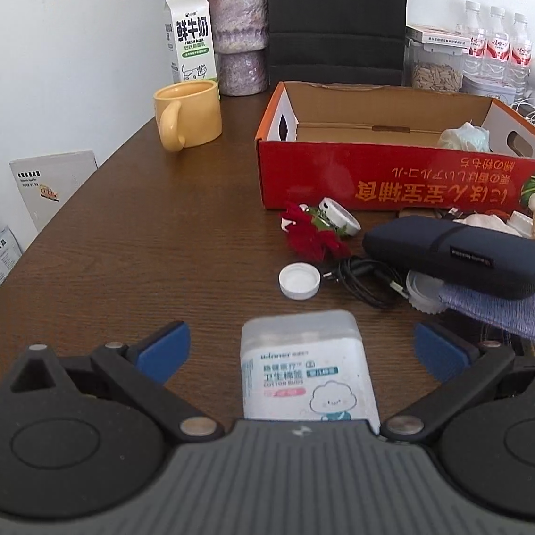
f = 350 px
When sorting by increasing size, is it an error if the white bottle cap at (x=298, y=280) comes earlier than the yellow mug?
No.
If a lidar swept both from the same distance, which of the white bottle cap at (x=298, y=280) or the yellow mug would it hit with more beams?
The yellow mug.
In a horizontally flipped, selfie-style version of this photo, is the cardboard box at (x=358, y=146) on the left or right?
Left.
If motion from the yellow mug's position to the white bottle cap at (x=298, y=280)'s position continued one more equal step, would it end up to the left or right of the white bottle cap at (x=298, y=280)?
Right.
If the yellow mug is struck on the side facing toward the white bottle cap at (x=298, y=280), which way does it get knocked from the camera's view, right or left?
Left.
